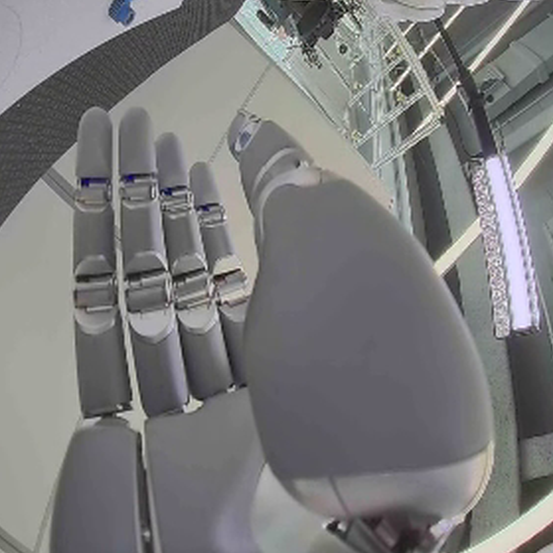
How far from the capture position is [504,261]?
499mm

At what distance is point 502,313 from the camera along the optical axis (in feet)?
1.597

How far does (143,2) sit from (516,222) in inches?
31.43

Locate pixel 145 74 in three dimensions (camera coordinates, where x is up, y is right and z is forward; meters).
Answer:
(0.289, -0.246, 0.395)

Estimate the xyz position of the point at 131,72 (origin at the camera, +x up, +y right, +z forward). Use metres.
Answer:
(0.252, -0.236, 0.335)

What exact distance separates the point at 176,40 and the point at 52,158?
1.002 ft

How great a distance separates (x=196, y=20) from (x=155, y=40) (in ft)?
0.479

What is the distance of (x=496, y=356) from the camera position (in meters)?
1.858

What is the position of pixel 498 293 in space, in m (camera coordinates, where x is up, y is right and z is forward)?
(-0.050, 0.519, 0.501)

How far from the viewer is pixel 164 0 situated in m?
0.260

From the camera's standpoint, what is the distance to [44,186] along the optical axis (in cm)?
58.9

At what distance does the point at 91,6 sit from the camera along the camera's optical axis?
15.0 centimetres

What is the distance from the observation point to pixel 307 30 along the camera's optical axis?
1697 millimetres

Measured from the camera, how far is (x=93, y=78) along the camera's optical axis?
24.6 cm

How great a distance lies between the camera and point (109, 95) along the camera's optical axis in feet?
1.058
